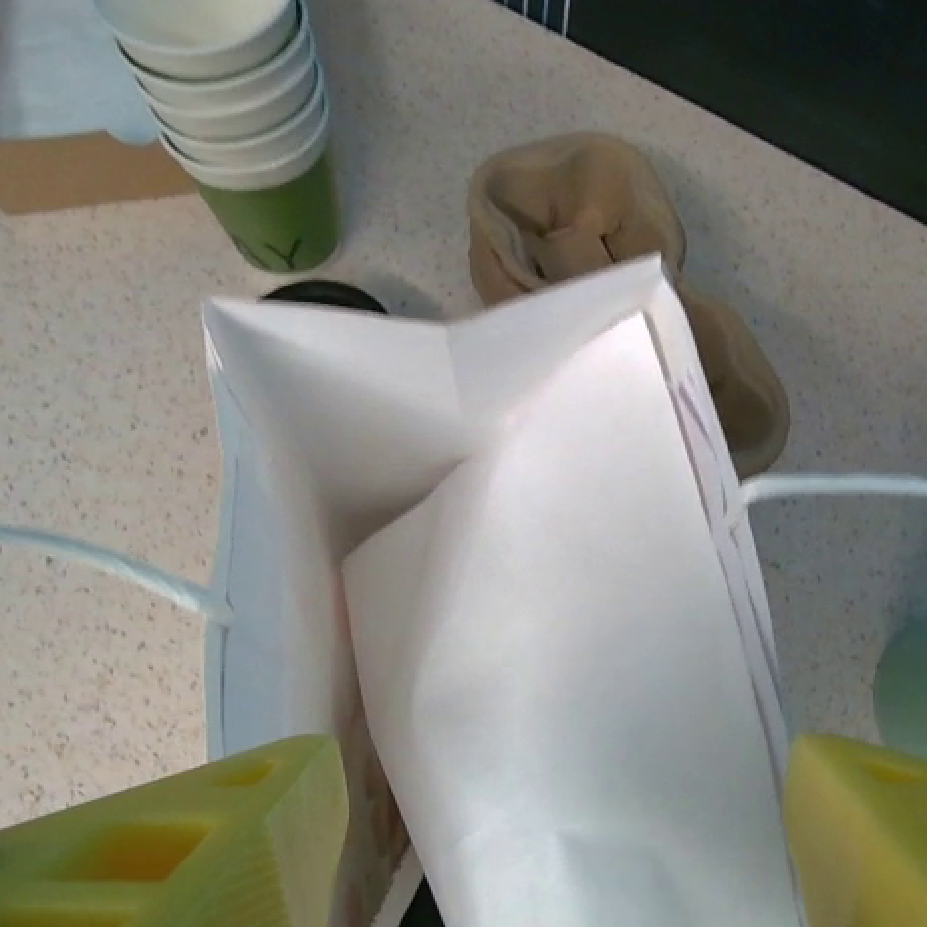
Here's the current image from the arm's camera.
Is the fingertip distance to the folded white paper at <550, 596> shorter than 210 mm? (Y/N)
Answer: Y
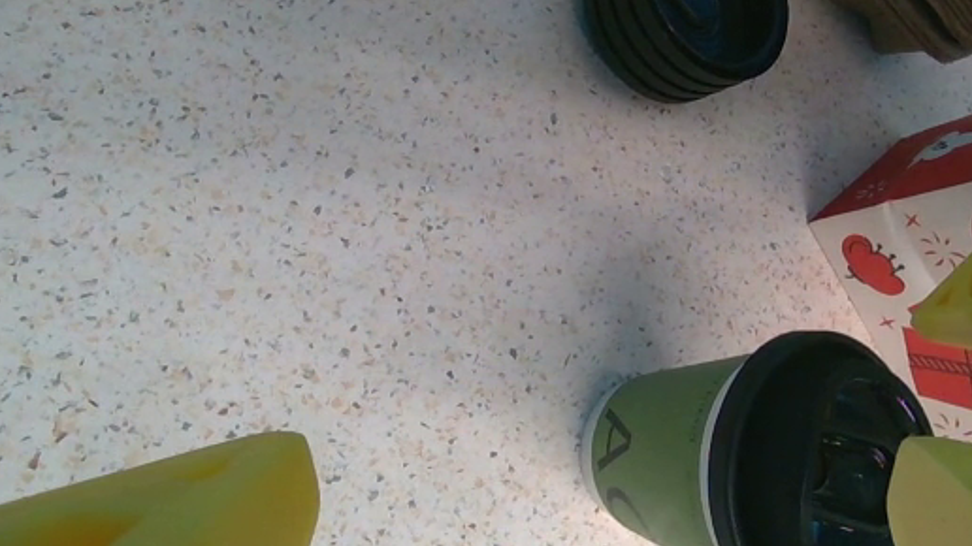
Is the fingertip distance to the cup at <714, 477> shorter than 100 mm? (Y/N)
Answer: N
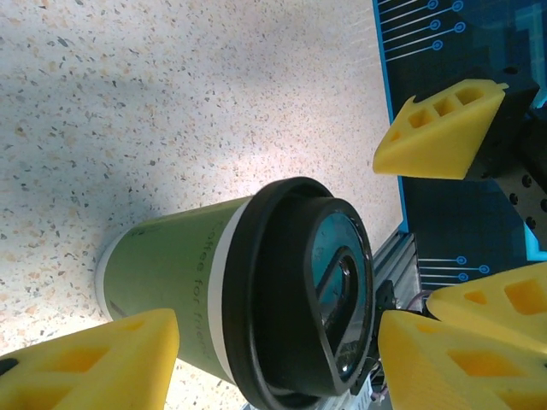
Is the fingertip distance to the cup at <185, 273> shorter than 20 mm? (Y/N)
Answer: N
